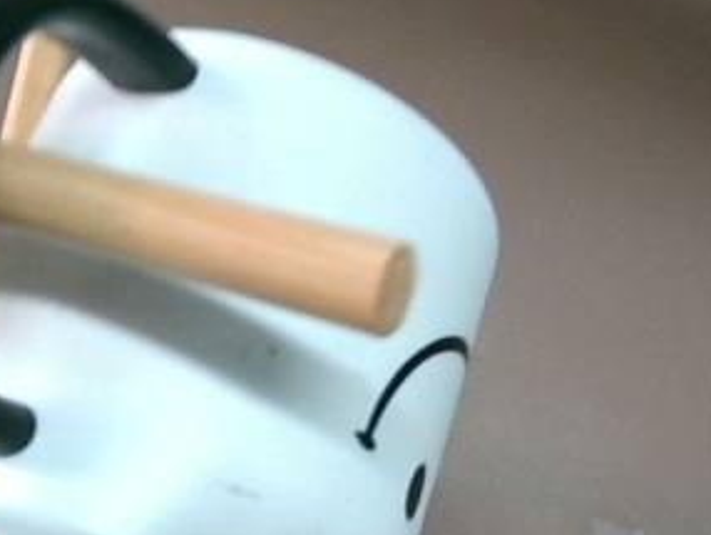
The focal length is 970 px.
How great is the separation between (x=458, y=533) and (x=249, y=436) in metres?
0.298

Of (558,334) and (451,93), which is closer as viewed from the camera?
(558,334)

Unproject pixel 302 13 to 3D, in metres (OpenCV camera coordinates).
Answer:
(-0.025, -0.120, 0.466)

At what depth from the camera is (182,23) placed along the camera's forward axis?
46.2cm

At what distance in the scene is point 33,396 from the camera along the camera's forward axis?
4.93 inches

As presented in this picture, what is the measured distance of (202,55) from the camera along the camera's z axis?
0.490 ft

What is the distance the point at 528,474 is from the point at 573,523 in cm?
2.9

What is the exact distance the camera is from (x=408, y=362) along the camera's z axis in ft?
0.478

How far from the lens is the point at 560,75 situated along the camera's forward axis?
46.3 centimetres

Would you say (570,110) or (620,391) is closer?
(620,391)

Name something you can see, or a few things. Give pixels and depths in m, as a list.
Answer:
- cup (269, 444): 0.128 m

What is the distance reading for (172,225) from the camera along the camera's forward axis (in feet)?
0.326

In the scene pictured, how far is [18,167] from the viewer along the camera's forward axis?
10.9 cm

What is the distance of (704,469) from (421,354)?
31.4 centimetres

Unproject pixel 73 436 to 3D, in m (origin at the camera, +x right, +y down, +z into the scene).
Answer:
(-0.036, 0.022, 0.123)

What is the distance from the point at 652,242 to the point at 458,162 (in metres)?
0.305

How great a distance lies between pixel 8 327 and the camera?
13.1 cm

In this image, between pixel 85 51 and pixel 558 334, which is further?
pixel 558 334
